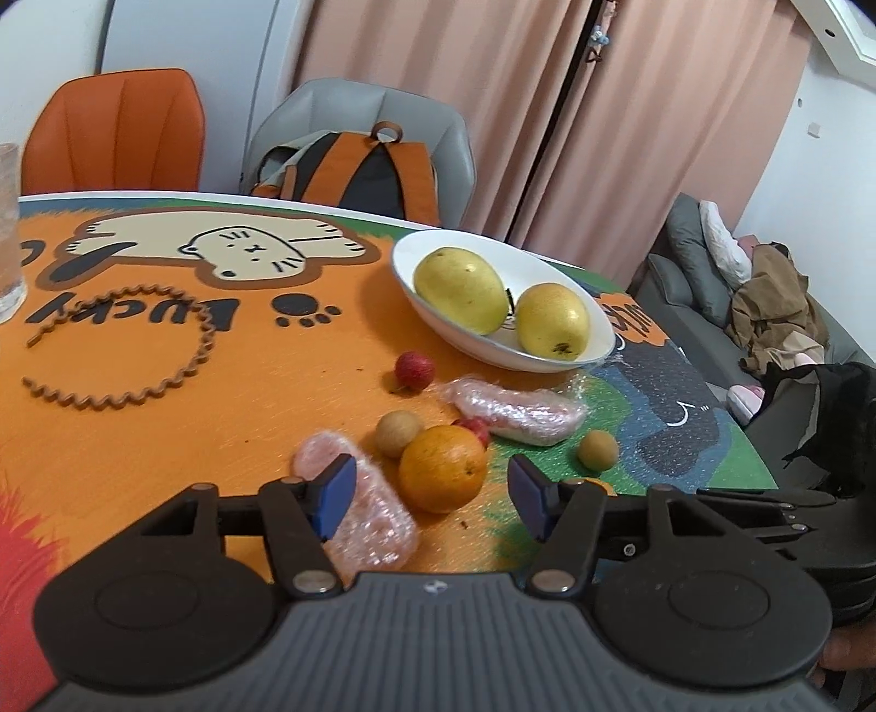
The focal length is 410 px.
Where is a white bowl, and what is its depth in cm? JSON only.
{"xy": [518, 268], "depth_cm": 41.9}
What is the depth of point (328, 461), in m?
0.182
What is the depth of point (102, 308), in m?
0.228
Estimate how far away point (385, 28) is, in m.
1.068
